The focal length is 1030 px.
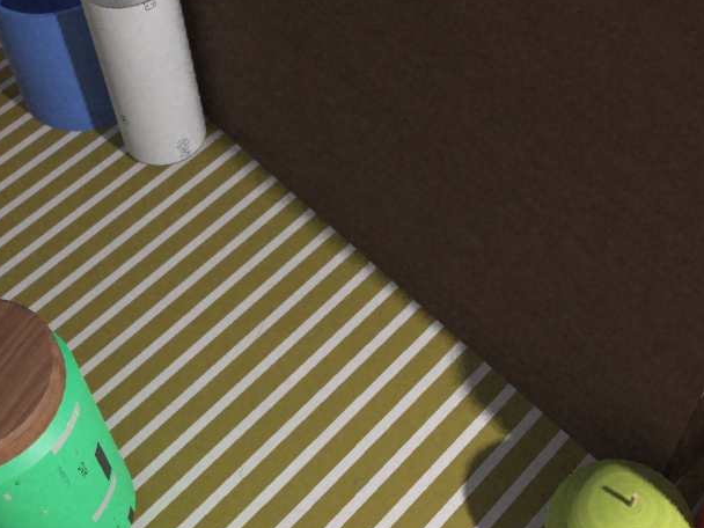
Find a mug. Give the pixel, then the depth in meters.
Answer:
[51,39], 0.608 meters

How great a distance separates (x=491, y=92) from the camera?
1.359ft

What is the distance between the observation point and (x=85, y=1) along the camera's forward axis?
552 millimetres

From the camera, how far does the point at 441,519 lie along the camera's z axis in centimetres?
50.8

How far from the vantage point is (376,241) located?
579 millimetres

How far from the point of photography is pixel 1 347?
40.6 cm

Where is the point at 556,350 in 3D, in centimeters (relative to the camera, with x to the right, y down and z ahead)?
(9.7, 4.1, 49.2)

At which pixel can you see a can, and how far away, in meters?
(144, 51), 0.570 meters

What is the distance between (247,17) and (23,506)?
0.903 ft

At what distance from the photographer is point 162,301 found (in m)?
0.589

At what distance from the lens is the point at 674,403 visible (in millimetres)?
440

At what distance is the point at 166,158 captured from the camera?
0.640 m

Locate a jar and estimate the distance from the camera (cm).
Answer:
(4, 442), 38.3 cm

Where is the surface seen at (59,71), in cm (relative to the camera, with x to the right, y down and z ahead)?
(-17.9, -11.8, 62.8)

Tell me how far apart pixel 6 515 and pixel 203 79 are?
319mm
